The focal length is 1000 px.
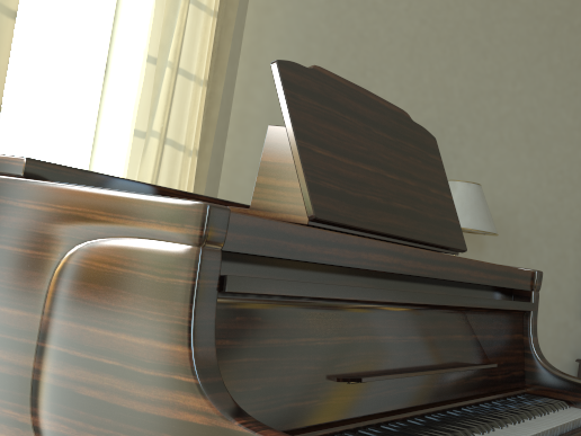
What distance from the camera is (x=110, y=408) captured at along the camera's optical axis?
1178mm

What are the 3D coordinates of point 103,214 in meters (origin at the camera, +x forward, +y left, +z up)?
(1.21, 0.22, 0.00)

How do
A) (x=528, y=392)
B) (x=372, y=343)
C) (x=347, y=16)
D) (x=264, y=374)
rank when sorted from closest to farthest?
(x=264, y=374) → (x=372, y=343) → (x=528, y=392) → (x=347, y=16)

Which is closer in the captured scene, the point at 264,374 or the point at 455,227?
the point at 264,374

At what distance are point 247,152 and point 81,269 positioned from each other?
3.53m

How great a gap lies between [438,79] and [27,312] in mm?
3968

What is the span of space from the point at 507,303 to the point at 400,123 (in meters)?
0.50

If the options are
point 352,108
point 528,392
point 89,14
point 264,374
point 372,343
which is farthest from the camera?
point 89,14

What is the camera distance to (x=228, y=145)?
4.70m

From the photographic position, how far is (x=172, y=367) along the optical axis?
1143mm

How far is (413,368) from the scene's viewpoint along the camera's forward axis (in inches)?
69.6

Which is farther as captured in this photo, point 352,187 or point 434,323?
point 434,323

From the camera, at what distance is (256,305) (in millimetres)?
1302

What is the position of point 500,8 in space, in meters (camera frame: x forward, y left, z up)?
(5.08, -1.08, 1.08)

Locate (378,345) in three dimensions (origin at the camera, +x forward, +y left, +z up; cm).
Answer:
(164, -15, -21)

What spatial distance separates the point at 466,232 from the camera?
4.86 m

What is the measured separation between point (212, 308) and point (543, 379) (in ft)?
4.66

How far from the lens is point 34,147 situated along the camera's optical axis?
4082 millimetres

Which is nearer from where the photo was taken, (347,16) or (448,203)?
(448,203)

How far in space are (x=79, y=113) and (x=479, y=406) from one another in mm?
2730

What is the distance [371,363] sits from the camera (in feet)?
5.28

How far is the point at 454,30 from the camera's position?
5.01 metres

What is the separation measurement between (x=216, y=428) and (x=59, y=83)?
327 centimetres
